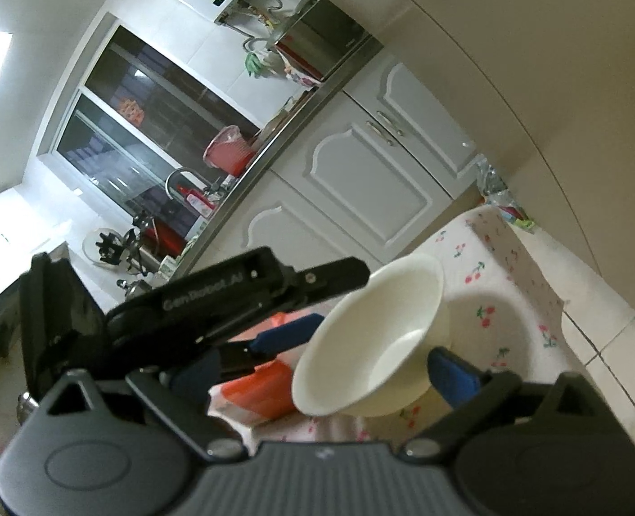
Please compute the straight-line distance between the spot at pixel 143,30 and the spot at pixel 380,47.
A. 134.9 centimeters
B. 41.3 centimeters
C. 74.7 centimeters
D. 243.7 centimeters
A
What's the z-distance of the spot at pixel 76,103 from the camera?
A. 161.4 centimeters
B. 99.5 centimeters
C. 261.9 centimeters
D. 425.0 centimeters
A
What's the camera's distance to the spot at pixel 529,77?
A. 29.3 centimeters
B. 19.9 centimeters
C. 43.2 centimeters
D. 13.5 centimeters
A
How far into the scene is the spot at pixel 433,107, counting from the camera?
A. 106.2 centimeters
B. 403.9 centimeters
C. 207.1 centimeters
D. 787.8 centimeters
A
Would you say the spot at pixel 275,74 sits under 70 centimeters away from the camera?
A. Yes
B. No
B
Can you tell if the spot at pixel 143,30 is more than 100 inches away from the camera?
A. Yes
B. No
B
